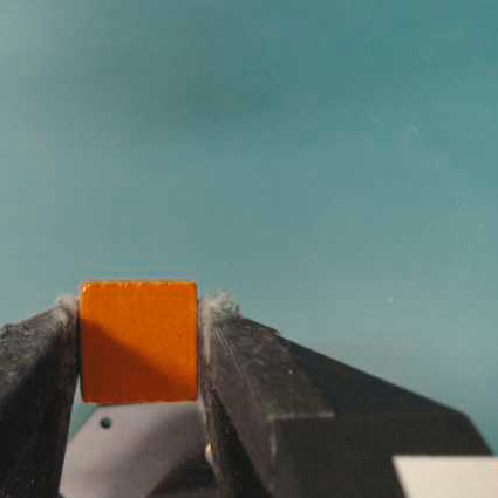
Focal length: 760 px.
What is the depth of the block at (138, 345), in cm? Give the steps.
Actual span ≈ 2.5 cm
Endpoints: (137, 280), (139, 402)
Span in the image = √((139 − 137)² + (402 − 280)²) = 122 px
Depth = focal length × actual span ÷ span in the image = 760 × 2.5 ÷ 122 = 15.6 cm
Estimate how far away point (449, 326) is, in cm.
31.0
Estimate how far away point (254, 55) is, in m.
0.319
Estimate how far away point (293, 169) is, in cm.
31.7
